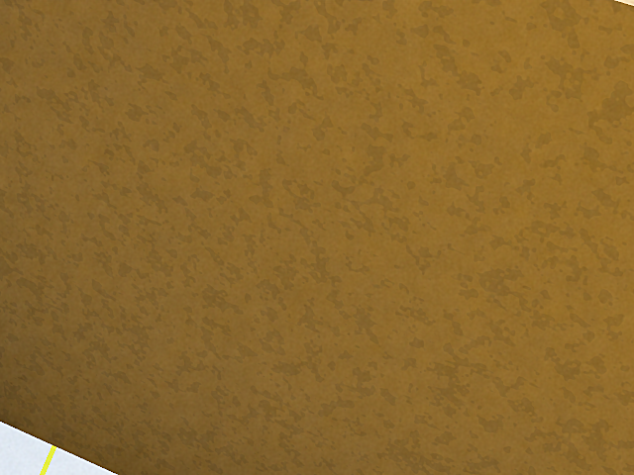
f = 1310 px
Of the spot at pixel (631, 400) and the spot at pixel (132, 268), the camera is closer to the spot at pixel (631, 400).
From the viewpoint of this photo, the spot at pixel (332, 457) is 38 cm away.
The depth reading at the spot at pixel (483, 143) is 30 cm.
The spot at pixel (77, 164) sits 36 cm from the camera.
